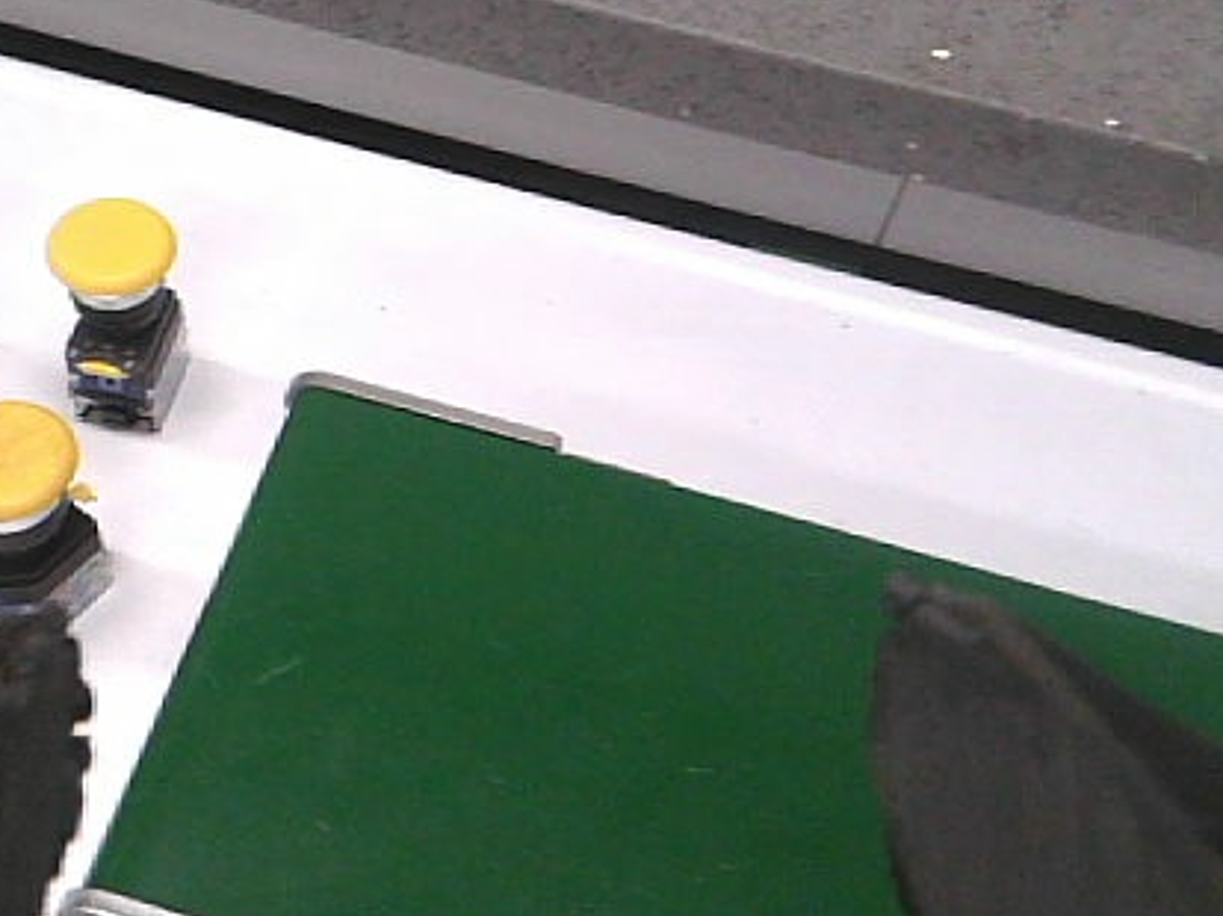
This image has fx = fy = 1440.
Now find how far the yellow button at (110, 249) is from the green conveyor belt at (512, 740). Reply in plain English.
Looks like 7.4 inches.
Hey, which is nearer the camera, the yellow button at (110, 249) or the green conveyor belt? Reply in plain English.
Closer: the green conveyor belt
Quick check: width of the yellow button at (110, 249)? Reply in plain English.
About 1.5 inches.
